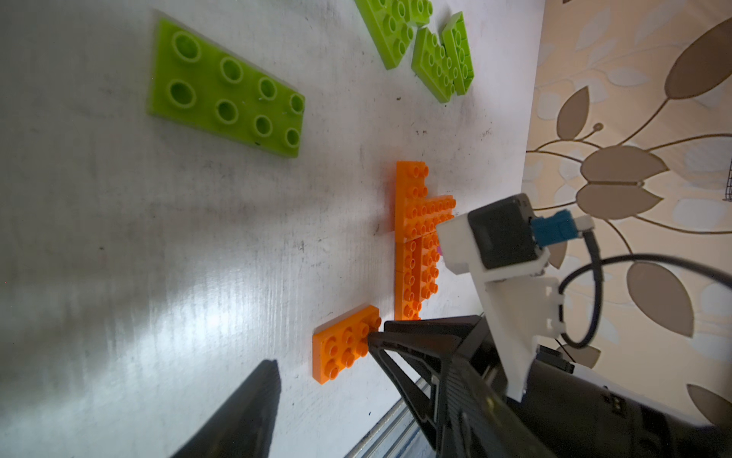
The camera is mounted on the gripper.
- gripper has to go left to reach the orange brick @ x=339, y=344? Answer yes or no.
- Yes.
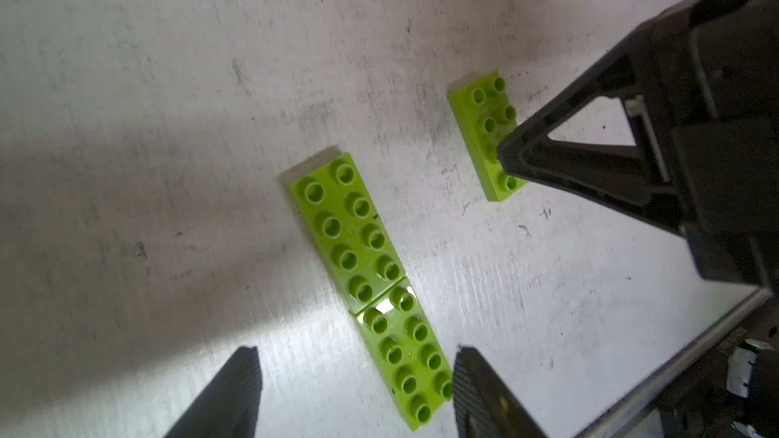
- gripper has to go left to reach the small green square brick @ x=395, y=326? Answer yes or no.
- No.
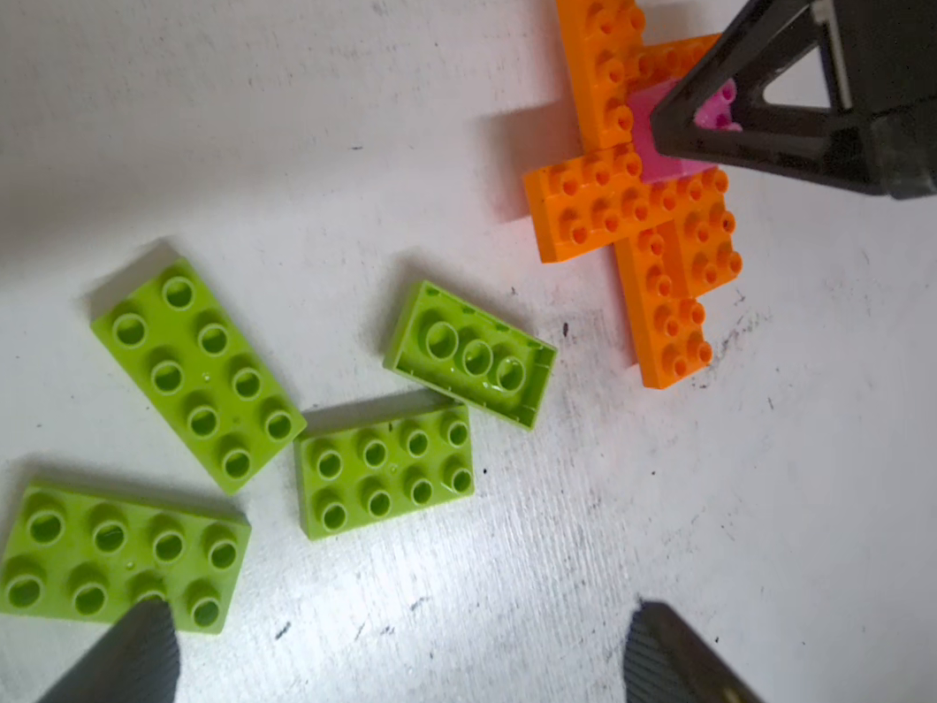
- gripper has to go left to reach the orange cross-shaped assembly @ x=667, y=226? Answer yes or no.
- No.
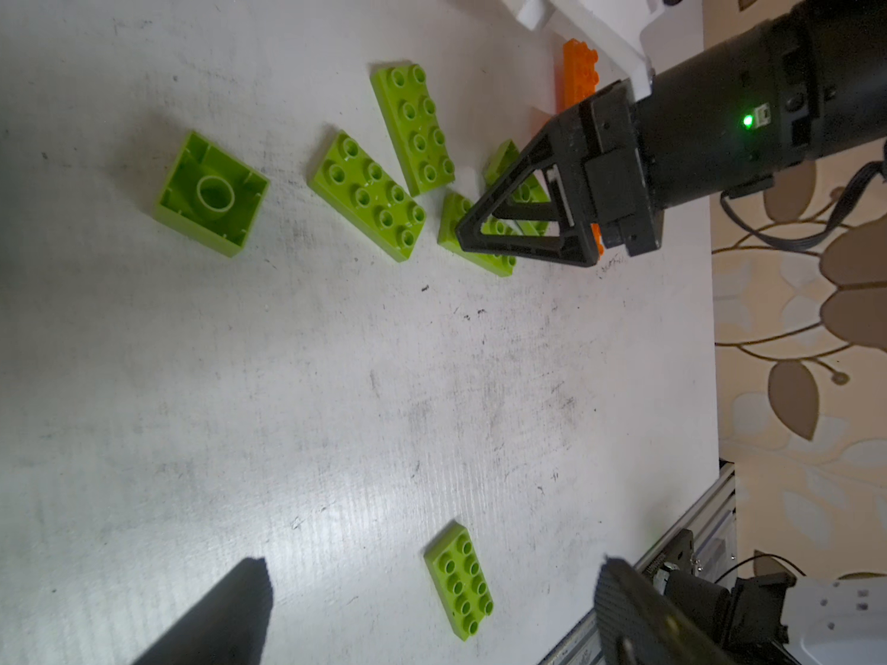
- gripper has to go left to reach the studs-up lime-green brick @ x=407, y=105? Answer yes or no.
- Yes.
